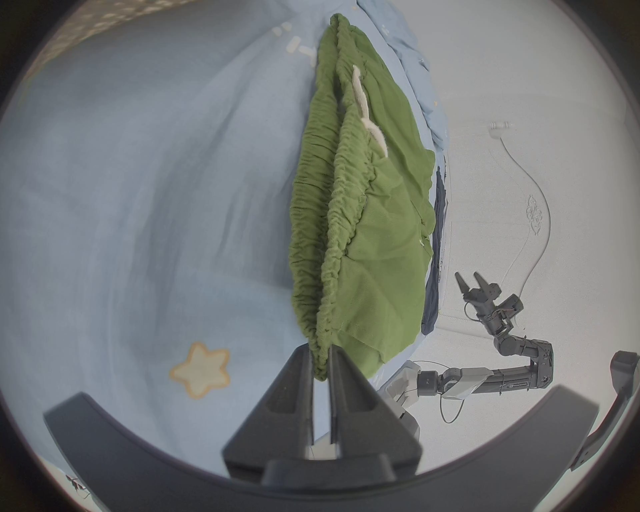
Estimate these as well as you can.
**what depth is the point at (271,281) at
Use inches.**
Roughly 4.0 inches.

**What distance is the point at (444,121) from the camera at in inches?**
Roughly 23.1 inches.

**Which is at less depth: the point at (436,390) or the point at (179,324)?**
The point at (179,324).

**Next, the distance between the point at (271,281) and the point at (179,324). Use inches.**
Roughly 2.2 inches.

**Distance of the point at (261,149) from the lens in inches?**
Roughly 3.5 inches.

**The point at (225,229) is how far from the camera in inches?**
Roughly 3.2 inches.

**Depth estimate for the point at (211,226), please. Use inches.**
Roughly 3.0 inches.

